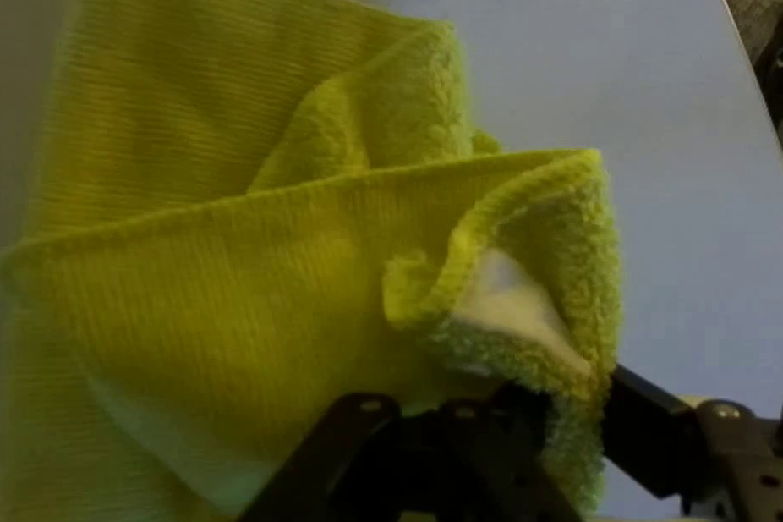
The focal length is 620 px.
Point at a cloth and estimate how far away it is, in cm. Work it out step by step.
Pixel: (246, 284)
Edge pixels: (7, 291), (620, 291)
Size in the image = 620 - 7 = 613 px
True size ≈ 13.3 cm
Distance = focal length * true size / size in the image = 620 * 13.3 / 613 = 13.5 cm
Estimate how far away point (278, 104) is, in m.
0.17
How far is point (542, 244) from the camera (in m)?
0.14
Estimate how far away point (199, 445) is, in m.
0.14
